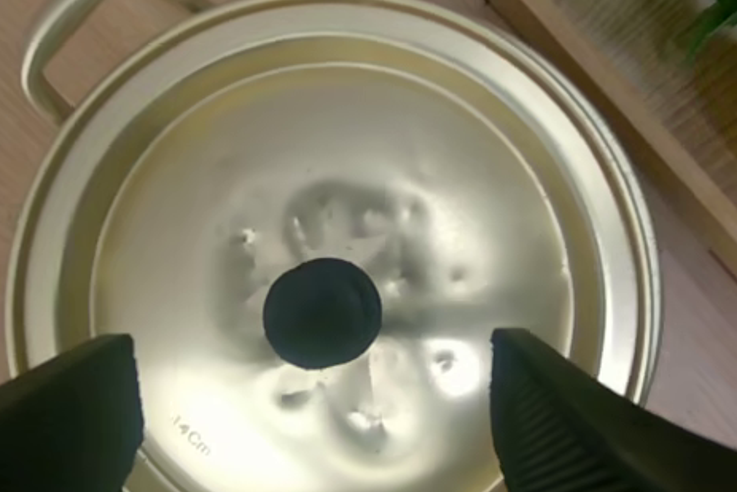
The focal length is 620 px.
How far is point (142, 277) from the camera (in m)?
0.17
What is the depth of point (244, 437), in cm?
16.6
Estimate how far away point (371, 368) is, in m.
0.16
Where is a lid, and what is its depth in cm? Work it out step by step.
Pixel: (347, 128)
Edges: (7, 296), (659, 296)
Size in the image = 659 − 7 = 652 px
Actual size ≈ 17.3 cm
Depth = focal length × actual size ÷ size in the image = 620 × 17.3 ÷ 652 = 16.5 cm
